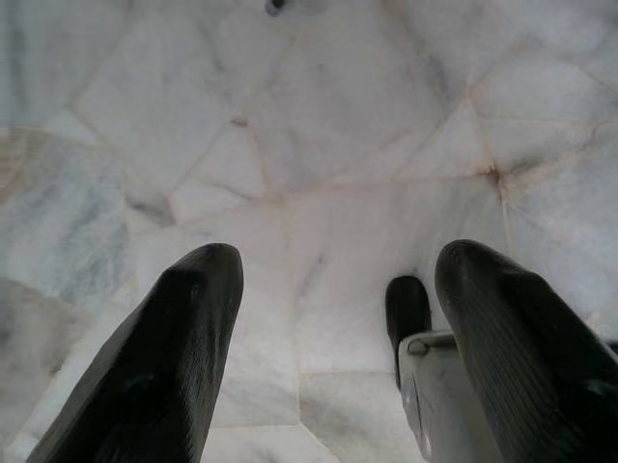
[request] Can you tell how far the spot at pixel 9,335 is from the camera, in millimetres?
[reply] About 855 millimetres
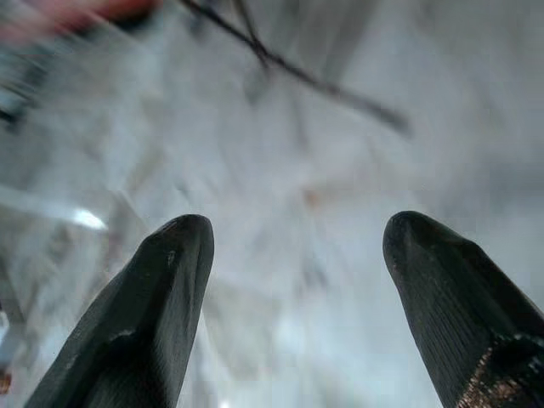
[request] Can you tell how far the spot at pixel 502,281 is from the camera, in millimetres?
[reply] About 63 millimetres
